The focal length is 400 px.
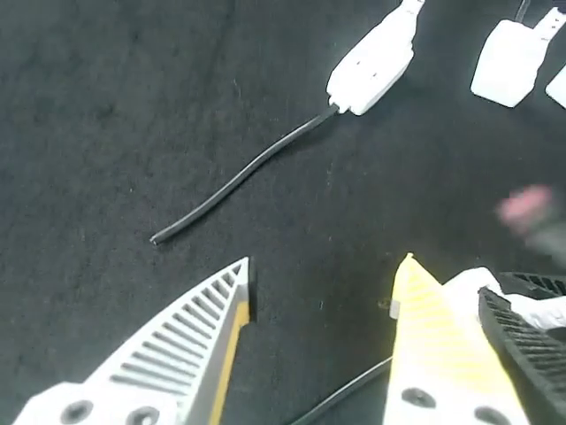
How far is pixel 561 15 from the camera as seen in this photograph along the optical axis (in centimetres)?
19.8

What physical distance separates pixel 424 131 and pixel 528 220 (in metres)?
0.076

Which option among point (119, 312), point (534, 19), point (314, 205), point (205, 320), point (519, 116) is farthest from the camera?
point (534, 19)

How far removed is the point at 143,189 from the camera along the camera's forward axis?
0.219m

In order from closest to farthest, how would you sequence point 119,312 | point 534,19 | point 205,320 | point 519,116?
point 205,320, point 119,312, point 519,116, point 534,19

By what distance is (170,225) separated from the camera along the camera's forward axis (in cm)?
21.4

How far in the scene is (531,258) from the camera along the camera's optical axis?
8.66 inches

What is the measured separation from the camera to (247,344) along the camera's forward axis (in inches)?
7.85

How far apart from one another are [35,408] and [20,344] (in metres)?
0.153

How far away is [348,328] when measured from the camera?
20.4cm

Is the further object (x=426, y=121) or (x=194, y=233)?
(x=426, y=121)

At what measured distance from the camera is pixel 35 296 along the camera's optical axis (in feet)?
0.659

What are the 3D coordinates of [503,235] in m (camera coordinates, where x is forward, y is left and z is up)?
(0.223, -0.127, -0.016)

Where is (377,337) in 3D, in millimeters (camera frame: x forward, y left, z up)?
(204, -52, -66)

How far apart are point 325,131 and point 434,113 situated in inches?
2.66

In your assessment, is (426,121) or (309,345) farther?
(426,121)

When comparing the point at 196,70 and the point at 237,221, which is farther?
the point at 196,70

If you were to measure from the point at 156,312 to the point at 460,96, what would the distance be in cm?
21.6

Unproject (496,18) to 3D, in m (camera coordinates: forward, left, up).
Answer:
(0.266, -0.147, 0.125)

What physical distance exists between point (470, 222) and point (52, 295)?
8.78 inches

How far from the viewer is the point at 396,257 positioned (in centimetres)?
21.6

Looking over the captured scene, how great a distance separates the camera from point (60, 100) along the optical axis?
0.231 meters

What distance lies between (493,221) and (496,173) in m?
0.030
